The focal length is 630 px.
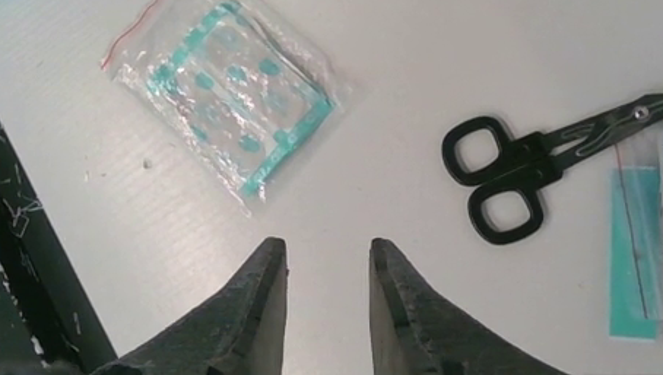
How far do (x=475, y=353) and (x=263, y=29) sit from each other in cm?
28.1

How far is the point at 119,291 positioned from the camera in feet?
1.15

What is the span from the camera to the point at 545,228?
0.29 meters

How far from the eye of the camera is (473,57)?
30.9 cm

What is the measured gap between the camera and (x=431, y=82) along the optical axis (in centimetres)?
31.3

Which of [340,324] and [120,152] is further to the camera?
[120,152]

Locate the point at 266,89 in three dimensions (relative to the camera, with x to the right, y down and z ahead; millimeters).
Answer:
(-34, -51, 329)

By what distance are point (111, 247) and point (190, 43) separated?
0.12m

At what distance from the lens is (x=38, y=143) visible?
369 mm

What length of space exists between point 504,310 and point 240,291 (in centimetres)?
21.7

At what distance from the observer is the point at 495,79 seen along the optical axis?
0.31 m

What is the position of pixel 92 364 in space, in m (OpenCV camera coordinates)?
(-0.136, 0.100, 0.356)

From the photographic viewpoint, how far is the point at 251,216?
33.2cm

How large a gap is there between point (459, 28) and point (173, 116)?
159 mm

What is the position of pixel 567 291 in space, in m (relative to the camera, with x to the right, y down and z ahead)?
(0.110, 0.048, 0.291)

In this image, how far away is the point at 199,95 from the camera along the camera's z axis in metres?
0.34

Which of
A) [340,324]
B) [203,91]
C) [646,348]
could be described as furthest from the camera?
[203,91]

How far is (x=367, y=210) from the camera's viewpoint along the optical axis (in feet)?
1.04

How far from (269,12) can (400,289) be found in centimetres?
25.7

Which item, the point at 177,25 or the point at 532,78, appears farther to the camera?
the point at 177,25

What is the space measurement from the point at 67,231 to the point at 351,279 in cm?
16.7

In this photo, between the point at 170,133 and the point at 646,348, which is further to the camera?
the point at 170,133

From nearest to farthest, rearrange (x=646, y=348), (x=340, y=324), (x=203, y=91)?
(x=646, y=348) < (x=340, y=324) < (x=203, y=91)
